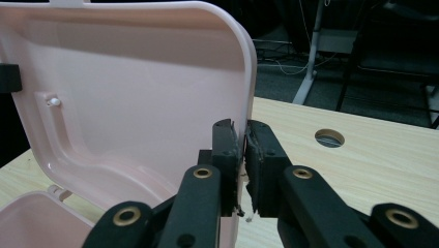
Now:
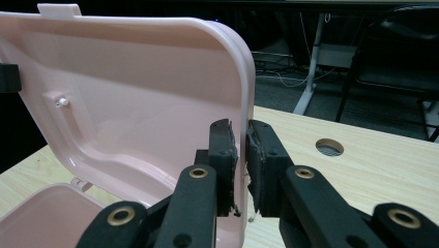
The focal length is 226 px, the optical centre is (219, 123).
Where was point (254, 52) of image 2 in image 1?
[253, 40]
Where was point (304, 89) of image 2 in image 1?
[304, 76]
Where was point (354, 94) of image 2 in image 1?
[355, 80]
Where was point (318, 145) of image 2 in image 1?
[318, 135]
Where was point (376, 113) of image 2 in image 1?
[378, 99]
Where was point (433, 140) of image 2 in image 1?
[435, 126]
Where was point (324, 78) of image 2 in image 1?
[325, 64]
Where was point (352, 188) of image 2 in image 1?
[353, 181]
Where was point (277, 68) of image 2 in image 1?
[277, 56]
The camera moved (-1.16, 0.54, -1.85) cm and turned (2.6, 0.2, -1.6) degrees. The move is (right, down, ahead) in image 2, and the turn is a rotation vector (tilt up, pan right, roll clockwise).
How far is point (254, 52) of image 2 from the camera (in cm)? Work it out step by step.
In image 1: (253, 40)
Lens distortion: small
Without the rotation = (253, 40) rotated by (-2.6, -0.2, 1.6) degrees = (254, 52)
Parallax in x = 254 - 254 = 0 px, too small to triangulate
Estimated depth ≈ 230.2 cm
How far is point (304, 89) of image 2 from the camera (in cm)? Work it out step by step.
In image 1: (304, 76)
Lens distortion: small
Without the rotation = (304, 76) rotated by (-2.6, -0.2, 1.6) degrees = (304, 89)
Parallax in x = 304 - 304 = 0 px, too small to triangulate
Estimated depth ≈ 177.2 cm
